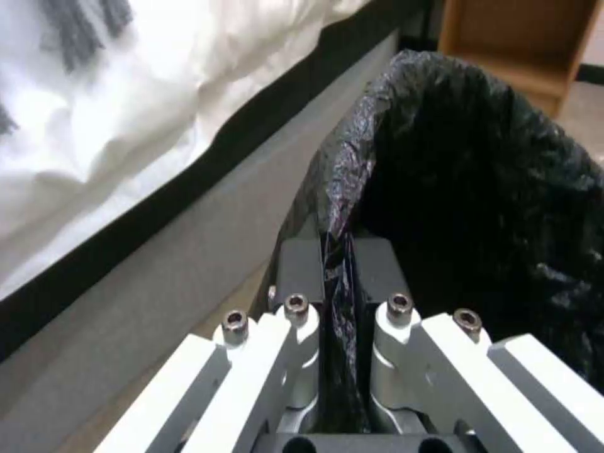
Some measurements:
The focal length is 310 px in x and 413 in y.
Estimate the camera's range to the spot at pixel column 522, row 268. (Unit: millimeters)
207 millimetres, roughly.
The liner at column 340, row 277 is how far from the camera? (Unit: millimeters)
Depth: 112 millimetres.
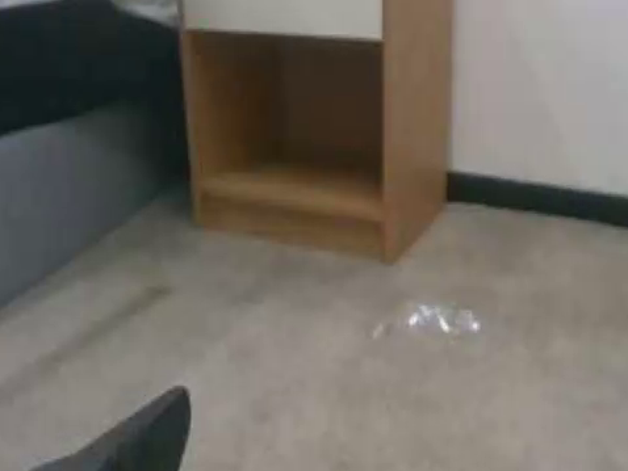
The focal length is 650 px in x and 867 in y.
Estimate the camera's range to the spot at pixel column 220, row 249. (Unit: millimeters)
1171 millimetres, roughly.
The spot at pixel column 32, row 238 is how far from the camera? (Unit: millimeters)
Depth: 1066 millimetres.
